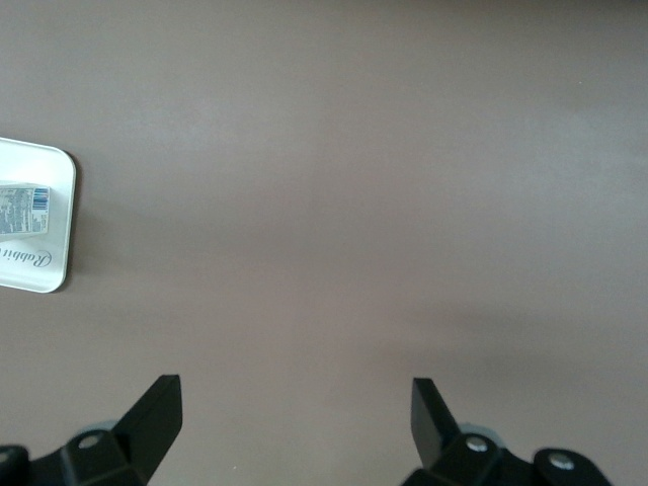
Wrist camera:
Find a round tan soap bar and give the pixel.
can't see any round tan soap bar
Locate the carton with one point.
column 23, row 209
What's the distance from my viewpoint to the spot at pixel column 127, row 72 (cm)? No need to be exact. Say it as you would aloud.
fifty-six centimetres
